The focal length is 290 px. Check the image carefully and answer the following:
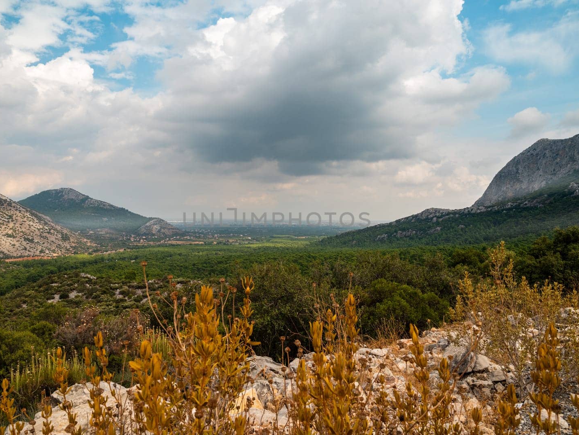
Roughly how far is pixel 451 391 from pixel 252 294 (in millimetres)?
12861

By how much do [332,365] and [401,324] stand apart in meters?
10.5

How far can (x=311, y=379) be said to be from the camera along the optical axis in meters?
2.42

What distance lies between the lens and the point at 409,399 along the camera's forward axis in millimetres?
2142

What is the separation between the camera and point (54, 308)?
55.4 ft

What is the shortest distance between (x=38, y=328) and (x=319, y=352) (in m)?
12.7

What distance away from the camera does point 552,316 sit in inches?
217

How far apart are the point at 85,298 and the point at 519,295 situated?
3599 centimetres

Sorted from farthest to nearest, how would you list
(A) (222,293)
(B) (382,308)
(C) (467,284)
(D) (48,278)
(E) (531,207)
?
(E) (531,207) > (D) (48,278) > (B) (382,308) > (C) (467,284) > (A) (222,293)

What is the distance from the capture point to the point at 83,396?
4353mm

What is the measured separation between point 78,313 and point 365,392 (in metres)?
15.7

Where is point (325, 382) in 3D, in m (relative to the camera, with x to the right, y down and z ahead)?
(0.19, 0.89, 1.60)

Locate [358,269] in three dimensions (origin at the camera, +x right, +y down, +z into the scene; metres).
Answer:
(4.58, 3.50, 20.07)

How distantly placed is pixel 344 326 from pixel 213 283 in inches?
935

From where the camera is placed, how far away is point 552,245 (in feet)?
63.8

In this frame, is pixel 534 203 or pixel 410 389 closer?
pixel 410 389

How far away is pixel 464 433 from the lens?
336cm

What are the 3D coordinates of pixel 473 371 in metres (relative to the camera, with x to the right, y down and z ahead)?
(3.33, 2.80, 5.50)

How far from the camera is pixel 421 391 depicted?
188cm

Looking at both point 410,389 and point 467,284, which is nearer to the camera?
point 410,389

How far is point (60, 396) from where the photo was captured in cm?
518

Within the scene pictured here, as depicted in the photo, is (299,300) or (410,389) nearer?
(410,389)

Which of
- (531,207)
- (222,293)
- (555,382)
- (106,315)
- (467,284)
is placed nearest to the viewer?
(555,382)
